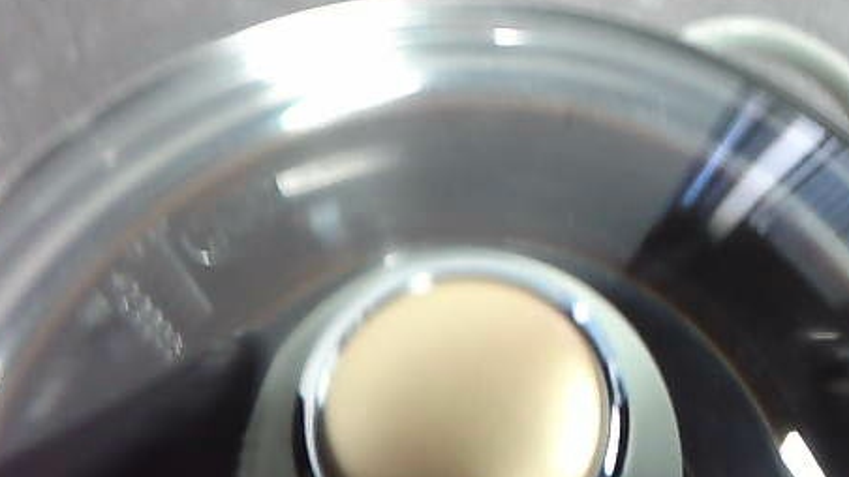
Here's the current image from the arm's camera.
**Question:** Would `dist(the round knob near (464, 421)) < dist(the lid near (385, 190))` evaluate to true, with dist measured from the camera?
**Answer:** yes

**Question:** If this photo were rotated 180 degrees, which would then sit nearer the top edge, the round knob or the lid?
**Answer:** the round knob

